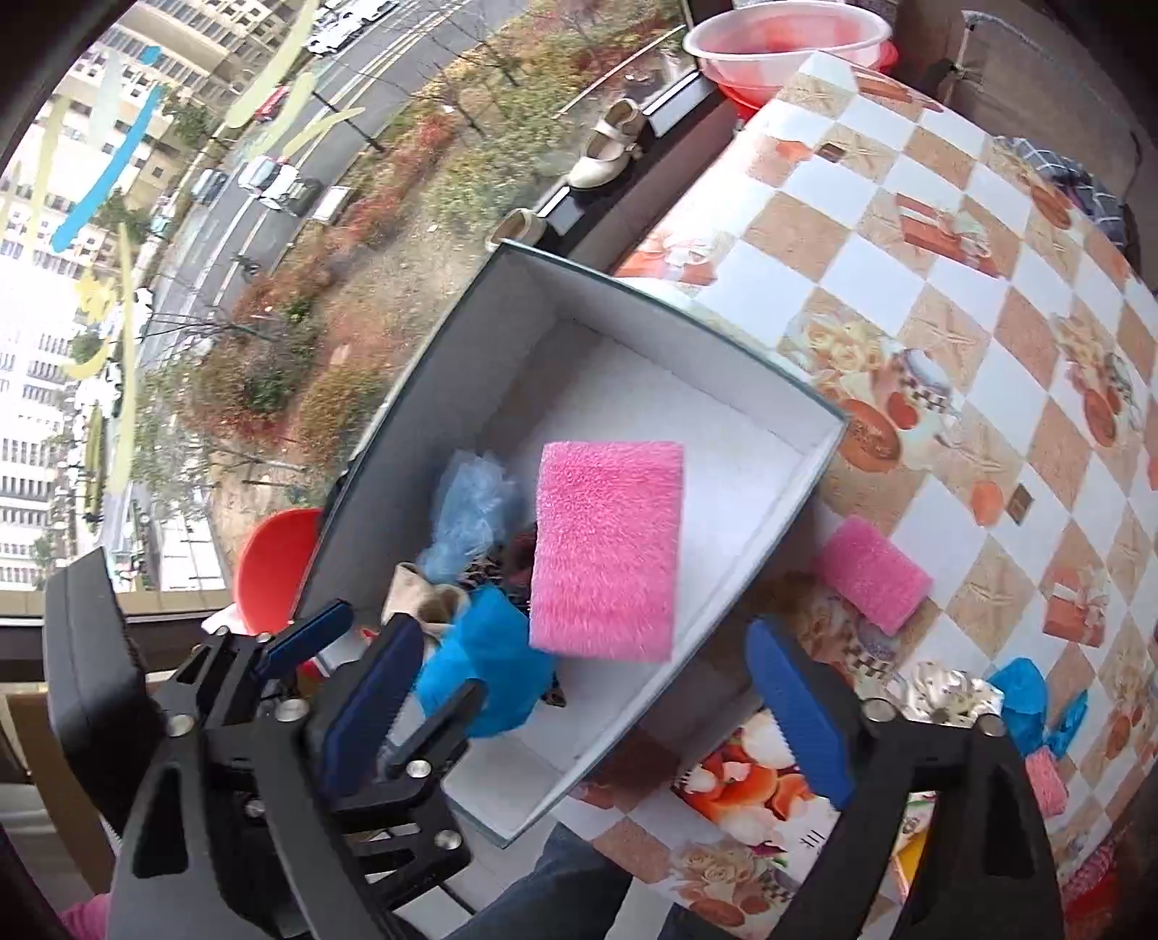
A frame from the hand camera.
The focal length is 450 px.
<question>need width of the pink sponge at (609,504)
(Unit: m)</question>
<answer>0.051 metres</answer>
<question>Which of the box at (548,351) and the blue cloth at (508,677) is at the front, depth-wise?</question>
<answer>the blue cloth</answer>
<question>Need the pink sponge at (609,504)'s length. (Unit: m)</question>
<answer>0.078 metres</answer>
<question>depth of the pink sponge at (609,504)
(Unit: m)</question>
<answer>0.159 metres</answer>
